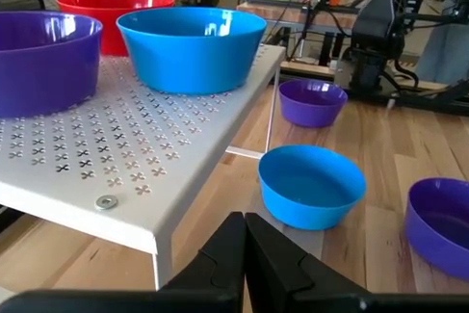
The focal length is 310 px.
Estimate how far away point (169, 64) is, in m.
0.227
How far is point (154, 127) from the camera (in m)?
0.211
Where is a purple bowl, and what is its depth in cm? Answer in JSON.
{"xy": [312, 94], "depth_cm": 59.4}
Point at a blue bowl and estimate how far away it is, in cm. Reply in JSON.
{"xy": [312, 181], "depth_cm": 40.8}
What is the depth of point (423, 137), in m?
0.529
